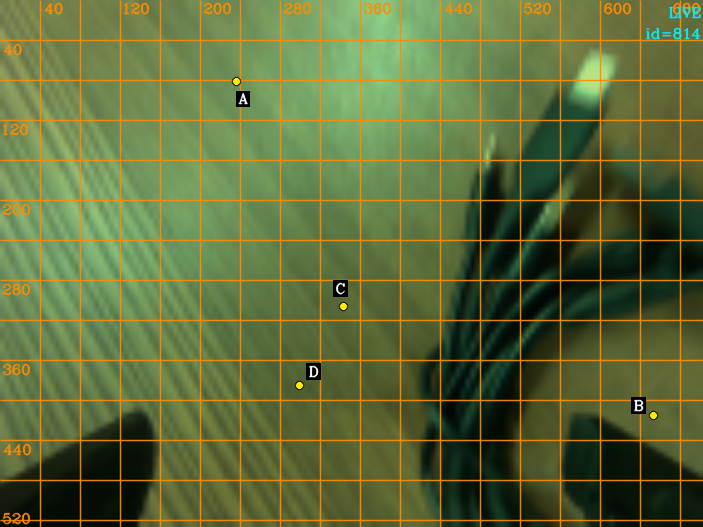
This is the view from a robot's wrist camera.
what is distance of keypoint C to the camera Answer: roughly 15 centimeters
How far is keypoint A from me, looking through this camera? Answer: roughly 16 centimeters
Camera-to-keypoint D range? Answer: roughly 15 centimeters
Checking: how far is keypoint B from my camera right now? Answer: roughly 12 centimeters
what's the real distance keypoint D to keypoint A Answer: roughly 10 centimeters
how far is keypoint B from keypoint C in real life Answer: roughly 9 centimeters
